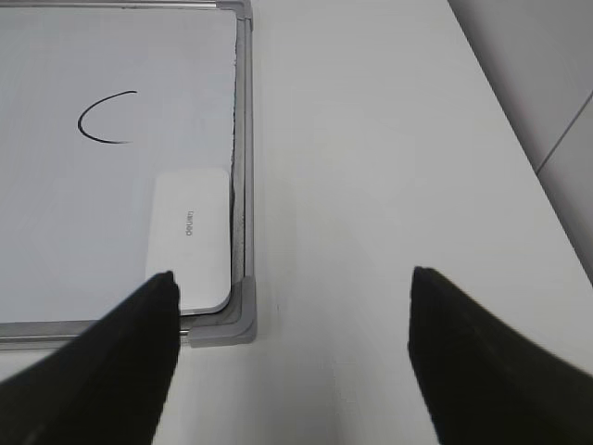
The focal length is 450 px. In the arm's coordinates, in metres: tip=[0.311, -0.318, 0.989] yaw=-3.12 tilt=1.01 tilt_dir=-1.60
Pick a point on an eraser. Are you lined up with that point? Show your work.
Eraser: pixel (189, 235)
Going straight down, the gripper lands at: (266, 425)
Gap right in the picture ~ -0.063 m
Gap up in the picture ~ 0.134 m
Picture right, in the arm's axes = (cos(yaw), sin(yaw)) = (cos(-3.12), sin(-3.12)) = (-1.000, -0.022)
Picture up, in the arm's axes = (-sin(yaw), cos(yaw)) = (0.022, -1.000)
Move = gap right * picture right + gap up * picture up = -0.063 * (-1.000, -0.022) + 0.134 * (0.022, -1.000) = (0.066, -0.133) m
Goal = tip + move = (0.311, -0.318) + (0.066, -0.133) = (0.377, -0.451) m
Distance to move = sqrt(0.066**2 + (-0.133)**2) = 0.148 m
Lined up (within 0.02 m)? 0.148 >= 0.02, so no
